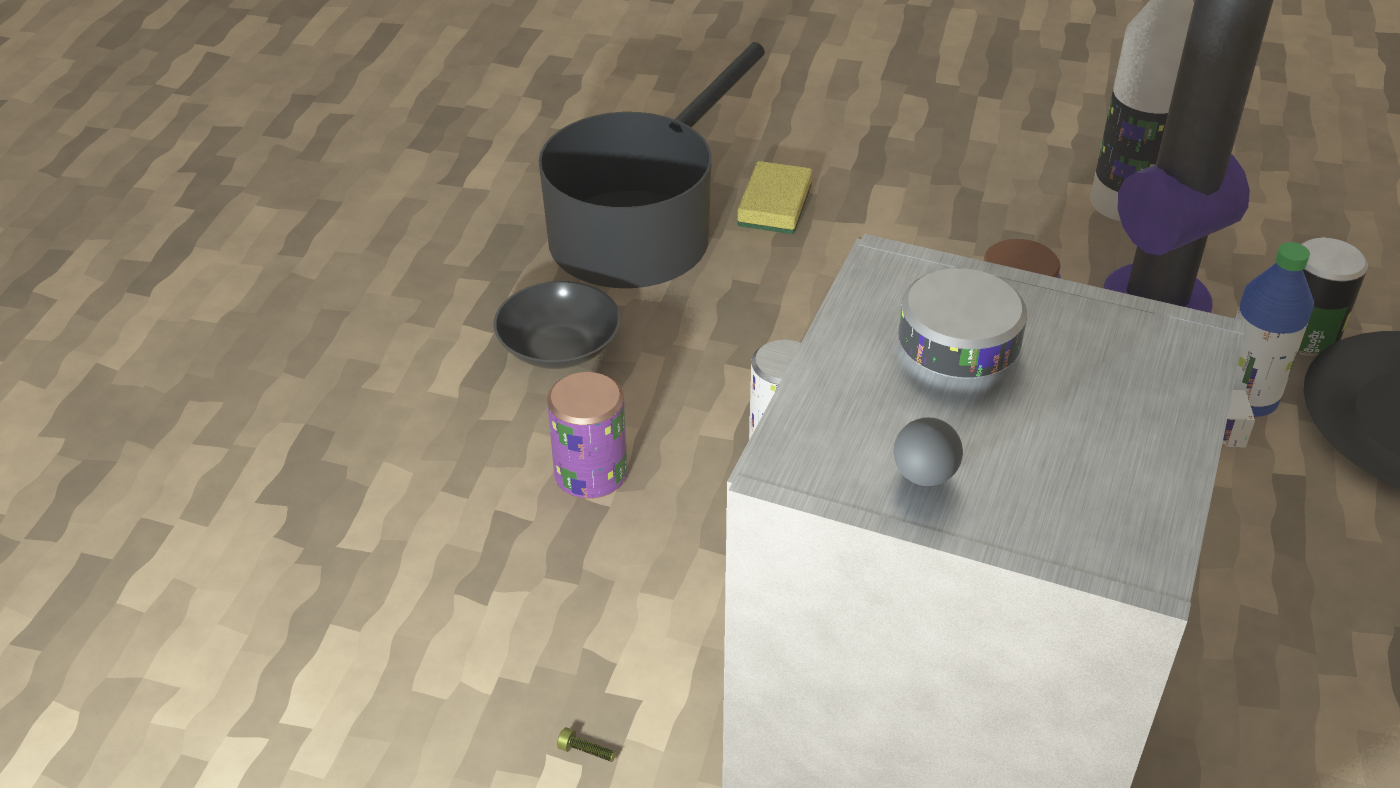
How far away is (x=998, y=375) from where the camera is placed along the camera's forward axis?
1021 mm

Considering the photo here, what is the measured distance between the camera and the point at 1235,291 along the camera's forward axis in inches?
68.37

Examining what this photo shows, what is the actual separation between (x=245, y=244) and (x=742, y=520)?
1.059m

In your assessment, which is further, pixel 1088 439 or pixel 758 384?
pixel 758 384

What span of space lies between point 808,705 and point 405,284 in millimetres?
881

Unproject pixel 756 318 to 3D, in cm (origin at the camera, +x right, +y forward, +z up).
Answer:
(6.4, 170.2, 8.6)

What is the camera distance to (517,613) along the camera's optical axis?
1388 millimetres

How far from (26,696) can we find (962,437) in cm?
87.0

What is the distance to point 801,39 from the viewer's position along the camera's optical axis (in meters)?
2.164

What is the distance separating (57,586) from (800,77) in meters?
1.181

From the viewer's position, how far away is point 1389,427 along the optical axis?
156.4cm

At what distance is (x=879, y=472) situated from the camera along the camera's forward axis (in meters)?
0.953

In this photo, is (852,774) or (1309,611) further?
(1309,611)

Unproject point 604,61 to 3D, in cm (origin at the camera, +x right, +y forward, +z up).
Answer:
(-13.5, 212.0, 46.9)

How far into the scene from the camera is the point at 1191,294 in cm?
165.7

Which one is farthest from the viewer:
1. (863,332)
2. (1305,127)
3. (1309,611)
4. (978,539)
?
(1305,127)

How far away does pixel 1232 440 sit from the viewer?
60.66 inches
